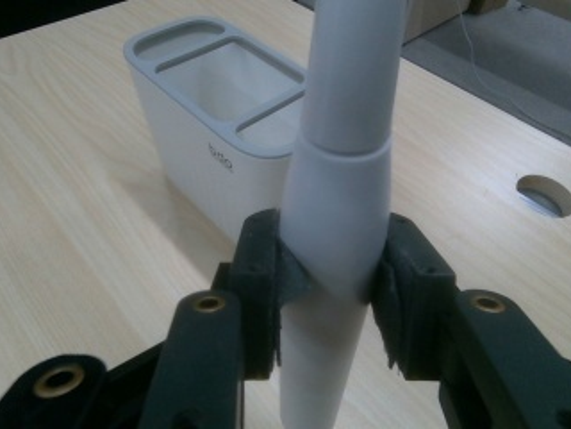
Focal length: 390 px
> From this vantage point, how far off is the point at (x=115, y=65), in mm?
425 millimetres
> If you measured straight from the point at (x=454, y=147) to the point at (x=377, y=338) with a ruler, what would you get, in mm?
210 millimetres
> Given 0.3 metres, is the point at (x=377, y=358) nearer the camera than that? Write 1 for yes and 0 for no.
1
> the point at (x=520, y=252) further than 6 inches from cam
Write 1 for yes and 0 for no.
1
